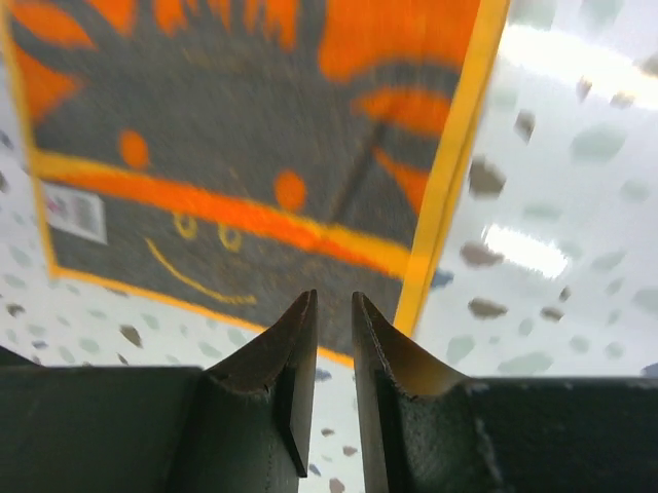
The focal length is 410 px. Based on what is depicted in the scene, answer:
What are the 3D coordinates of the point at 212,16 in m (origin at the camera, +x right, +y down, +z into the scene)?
(-0.058, -0.109, 0.186)

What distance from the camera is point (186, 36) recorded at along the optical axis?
0.631ft

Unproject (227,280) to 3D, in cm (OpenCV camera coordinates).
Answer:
(-6.7, 1.7, 24.7)

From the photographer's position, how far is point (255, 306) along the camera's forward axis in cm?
25.0

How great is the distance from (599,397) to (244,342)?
0.253 metres

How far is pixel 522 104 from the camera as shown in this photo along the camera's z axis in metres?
0.172

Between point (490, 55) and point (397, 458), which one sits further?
point (490, 55)

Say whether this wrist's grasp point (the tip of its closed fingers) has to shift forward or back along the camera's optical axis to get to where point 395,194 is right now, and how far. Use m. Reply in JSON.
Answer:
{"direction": "forward", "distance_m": 0.049}

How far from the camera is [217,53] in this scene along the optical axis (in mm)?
192

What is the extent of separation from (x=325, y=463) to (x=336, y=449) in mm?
19

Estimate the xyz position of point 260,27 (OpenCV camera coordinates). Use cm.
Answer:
(-3.5, -10.2, 18.2)

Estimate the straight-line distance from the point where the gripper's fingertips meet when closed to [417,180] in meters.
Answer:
0.079

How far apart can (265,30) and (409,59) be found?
0.066 m

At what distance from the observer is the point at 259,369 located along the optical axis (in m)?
0.078

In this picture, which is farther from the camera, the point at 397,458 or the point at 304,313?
the point at 304,313

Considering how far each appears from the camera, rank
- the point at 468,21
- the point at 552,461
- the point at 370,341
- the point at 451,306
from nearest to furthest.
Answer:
the point at 552,461, the point at 370,341, the point at 468,21, the point at 451,306

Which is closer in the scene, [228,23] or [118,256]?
[228,23]

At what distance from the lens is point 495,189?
0.189 m

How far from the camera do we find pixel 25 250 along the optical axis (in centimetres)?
29.0

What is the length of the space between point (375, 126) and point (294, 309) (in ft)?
0.340

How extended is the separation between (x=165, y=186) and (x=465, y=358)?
0.196 m

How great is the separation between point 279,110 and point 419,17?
74 mm

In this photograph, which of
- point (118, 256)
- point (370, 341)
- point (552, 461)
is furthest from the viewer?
point (118, 256)

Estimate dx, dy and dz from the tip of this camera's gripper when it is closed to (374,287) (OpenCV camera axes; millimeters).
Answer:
(22, 1, 71)

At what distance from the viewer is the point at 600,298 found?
195mm

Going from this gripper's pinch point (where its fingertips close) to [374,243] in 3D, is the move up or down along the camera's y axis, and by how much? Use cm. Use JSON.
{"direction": "up", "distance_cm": 2.2}

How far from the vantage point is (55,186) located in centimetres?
25.5
